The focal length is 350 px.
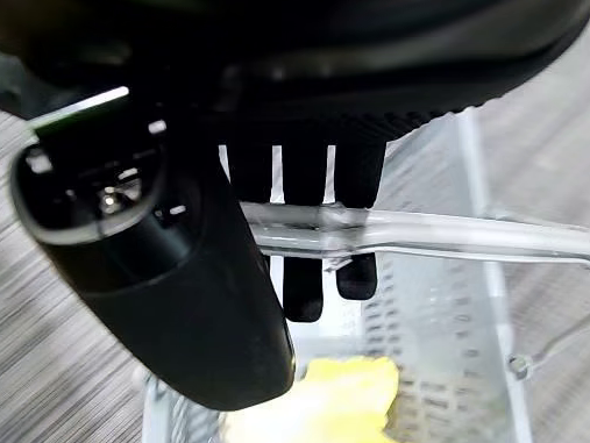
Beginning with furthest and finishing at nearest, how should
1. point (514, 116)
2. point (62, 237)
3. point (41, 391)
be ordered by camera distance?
1. point (514, 116)
2. point (41, 391)
3. point (62, 237)

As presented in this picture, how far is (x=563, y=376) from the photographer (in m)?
0.586

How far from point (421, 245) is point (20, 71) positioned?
0.329ft

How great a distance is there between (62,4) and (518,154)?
0.867 meters

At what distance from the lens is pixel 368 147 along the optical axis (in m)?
0.104

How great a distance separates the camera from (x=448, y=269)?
293 mm

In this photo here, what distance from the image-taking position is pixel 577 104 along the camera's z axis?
79.7 cm

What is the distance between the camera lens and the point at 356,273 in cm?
13.1

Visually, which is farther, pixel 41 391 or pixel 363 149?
pixel 41 391

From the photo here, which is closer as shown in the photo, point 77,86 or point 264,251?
point 77,86

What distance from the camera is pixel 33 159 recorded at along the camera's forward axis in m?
0.050

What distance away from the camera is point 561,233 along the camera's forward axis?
4.43 inches

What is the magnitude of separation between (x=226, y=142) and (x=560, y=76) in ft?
3.327

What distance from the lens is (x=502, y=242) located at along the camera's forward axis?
11.0cm

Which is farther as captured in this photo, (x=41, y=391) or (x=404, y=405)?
(x=41, y=391)

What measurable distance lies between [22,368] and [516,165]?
102.8 cm

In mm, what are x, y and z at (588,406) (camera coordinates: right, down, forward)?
(480, 303, 566)

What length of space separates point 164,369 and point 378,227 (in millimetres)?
68

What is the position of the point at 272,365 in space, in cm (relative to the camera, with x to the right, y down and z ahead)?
(-0.5, 3.0, 7.1)

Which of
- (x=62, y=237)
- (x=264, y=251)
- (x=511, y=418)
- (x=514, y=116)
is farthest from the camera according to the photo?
(x=514, y=116)

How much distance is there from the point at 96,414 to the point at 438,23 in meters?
0.726

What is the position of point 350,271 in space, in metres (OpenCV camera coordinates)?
(0.021, 0.019, 0.131)

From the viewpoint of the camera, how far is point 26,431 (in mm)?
558
